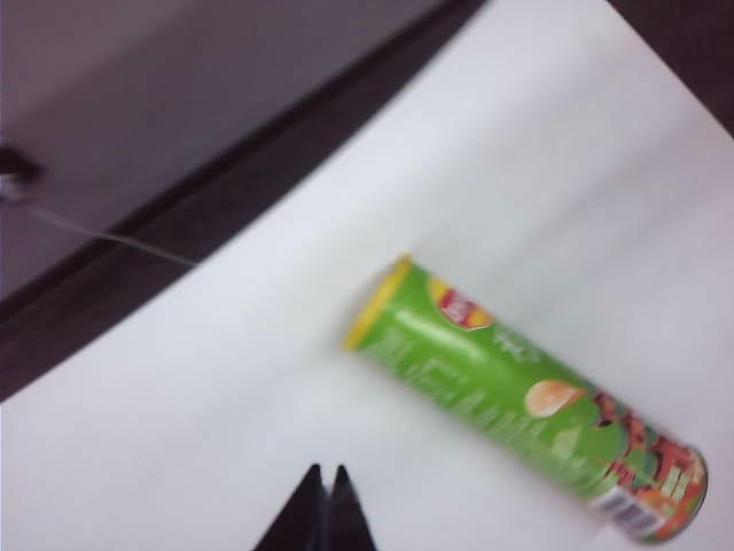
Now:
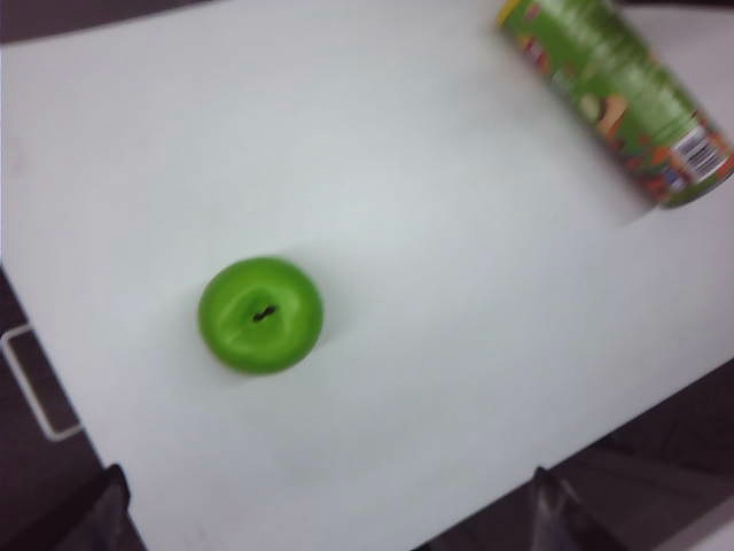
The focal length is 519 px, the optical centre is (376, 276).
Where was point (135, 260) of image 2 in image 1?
out of view
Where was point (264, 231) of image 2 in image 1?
out of view
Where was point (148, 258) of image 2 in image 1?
out of view
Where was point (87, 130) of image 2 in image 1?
out of view
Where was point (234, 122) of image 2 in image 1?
out of view
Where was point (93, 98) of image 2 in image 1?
out of view
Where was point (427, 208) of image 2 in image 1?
out of view
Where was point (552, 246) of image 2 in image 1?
out of view
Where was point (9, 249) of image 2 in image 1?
out of view
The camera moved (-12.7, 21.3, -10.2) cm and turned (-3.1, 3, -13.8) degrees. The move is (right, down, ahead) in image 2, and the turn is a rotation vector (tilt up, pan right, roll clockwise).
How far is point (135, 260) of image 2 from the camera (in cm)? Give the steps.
Match in image 1: out of view, so can't triangulate
Depth by eye ≈ 37.6 cm
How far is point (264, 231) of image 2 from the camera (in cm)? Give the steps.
Match in image 1: out of view, so can't triangulate
Depth by eye ≈ 39.4 cm
